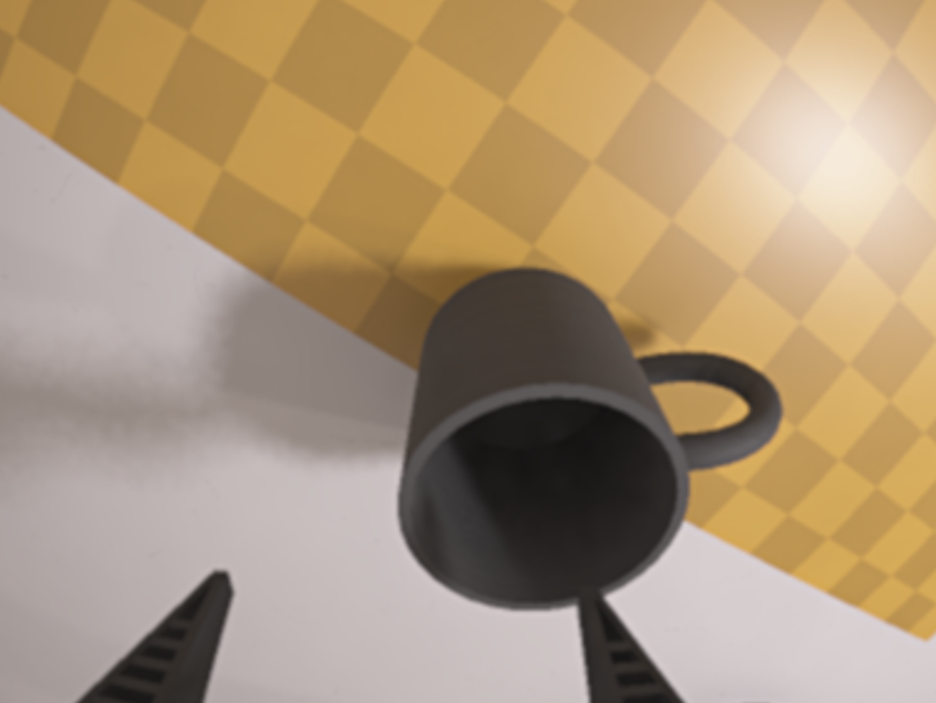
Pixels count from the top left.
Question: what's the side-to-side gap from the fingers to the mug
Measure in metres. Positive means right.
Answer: 0.044

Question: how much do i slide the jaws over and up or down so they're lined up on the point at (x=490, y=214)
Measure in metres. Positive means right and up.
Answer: [0.022, 0.059]

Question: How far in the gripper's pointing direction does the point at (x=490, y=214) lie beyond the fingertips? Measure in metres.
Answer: 0.097

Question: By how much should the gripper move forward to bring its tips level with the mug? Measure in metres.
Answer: 0.080

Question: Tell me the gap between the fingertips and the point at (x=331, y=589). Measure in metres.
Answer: 0.147

